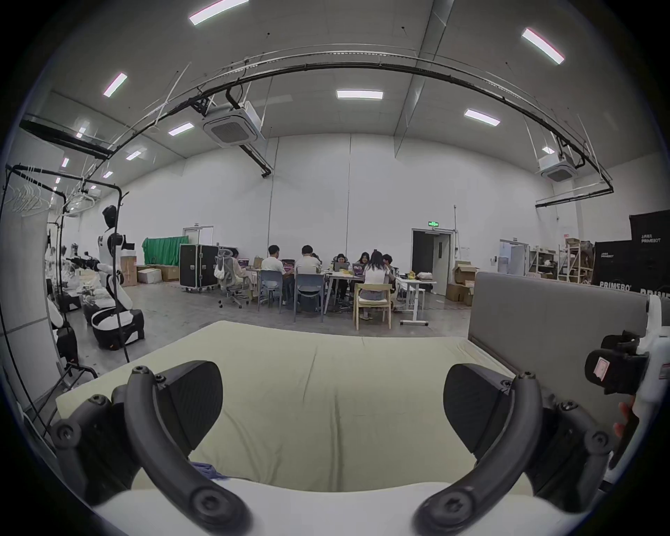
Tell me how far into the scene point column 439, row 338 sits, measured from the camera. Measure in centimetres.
129.2 cm

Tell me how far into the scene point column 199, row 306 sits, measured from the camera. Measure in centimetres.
339.0 cm

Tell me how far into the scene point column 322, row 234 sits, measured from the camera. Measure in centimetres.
622.3 cm

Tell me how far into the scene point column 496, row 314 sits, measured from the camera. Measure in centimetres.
94.9 cm

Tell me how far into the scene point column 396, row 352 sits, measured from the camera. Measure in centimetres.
111.3 cm

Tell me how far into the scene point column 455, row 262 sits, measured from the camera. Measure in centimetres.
594.6 cm

